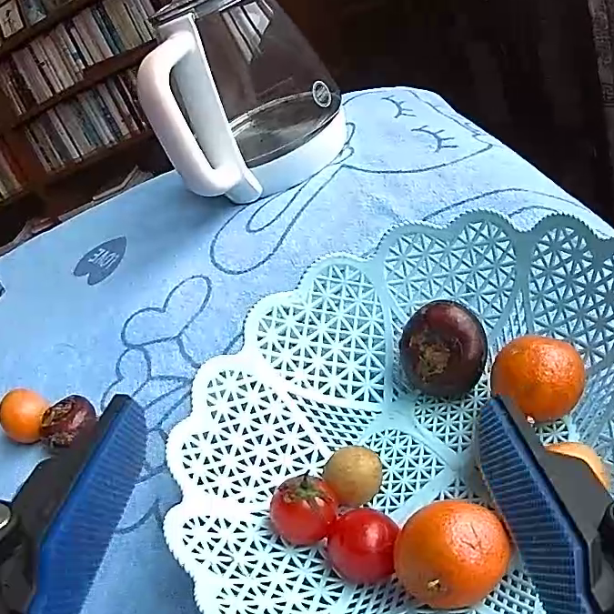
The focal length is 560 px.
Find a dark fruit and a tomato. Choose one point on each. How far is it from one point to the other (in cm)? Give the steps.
Dark fruit: pixel (441, 347), depth ≈ 23.5 cm
Tomato: pixel (305, 507), depth ≈ 19.1 cm
Difference across the image ≈ 7.9 cm
Depth difference = 23.5 - 19.1 = 4.4 cm
Distance = √(difference across the image² + depth difference²) = √(7.9² + 4.4²) = 9.0 cm
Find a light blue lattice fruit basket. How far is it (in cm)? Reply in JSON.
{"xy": [315, 379], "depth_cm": 26.2}
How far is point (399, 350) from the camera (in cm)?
25.0
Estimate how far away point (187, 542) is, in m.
0.176
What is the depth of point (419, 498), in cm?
20.7
